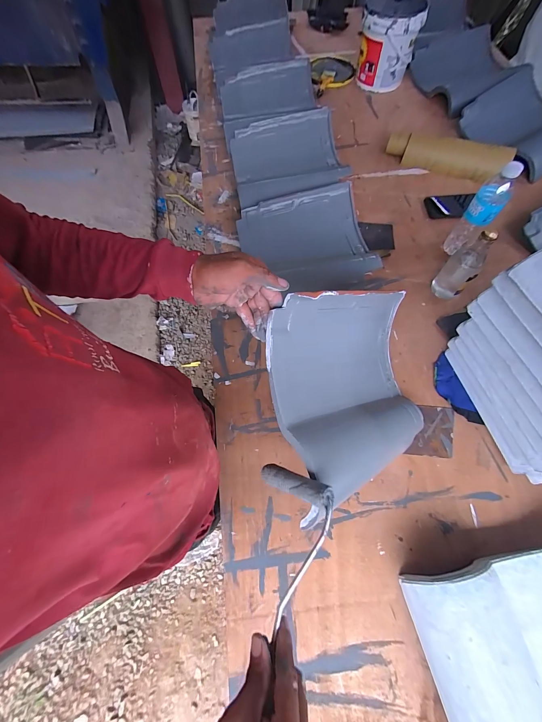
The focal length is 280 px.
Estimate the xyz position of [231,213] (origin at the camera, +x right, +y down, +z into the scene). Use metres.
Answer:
(-0.116, -0.436, 0.812)

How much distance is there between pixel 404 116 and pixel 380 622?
1.32 m

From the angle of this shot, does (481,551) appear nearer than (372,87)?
Yes

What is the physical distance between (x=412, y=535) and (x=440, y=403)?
25.4 cm

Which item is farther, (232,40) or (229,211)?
(232,40)

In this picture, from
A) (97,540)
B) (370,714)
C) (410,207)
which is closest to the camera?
(97,540)

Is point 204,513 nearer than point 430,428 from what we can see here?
Yes

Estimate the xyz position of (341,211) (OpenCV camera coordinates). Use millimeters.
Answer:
(188, -397, 732)

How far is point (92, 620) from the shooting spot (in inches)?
42.01

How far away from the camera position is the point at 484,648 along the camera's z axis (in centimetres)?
35.5

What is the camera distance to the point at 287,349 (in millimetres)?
387

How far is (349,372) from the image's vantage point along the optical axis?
47.9cm

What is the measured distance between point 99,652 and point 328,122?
2.00 m

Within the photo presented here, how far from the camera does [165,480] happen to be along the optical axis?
0.999ft

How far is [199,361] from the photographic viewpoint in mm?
1491

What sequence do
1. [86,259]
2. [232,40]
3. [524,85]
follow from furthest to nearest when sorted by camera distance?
[232,40] → [524,85] → [86,259]

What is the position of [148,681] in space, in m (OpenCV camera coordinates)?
(-0.444, 1.169, 1.003)

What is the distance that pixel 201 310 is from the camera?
160.8cm

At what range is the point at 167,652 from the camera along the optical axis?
1.03 metres

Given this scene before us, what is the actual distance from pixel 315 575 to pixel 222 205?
3.039ft

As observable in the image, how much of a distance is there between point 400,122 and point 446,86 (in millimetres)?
232

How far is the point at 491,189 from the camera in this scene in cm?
58.0

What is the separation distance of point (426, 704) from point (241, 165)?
1.21 metres
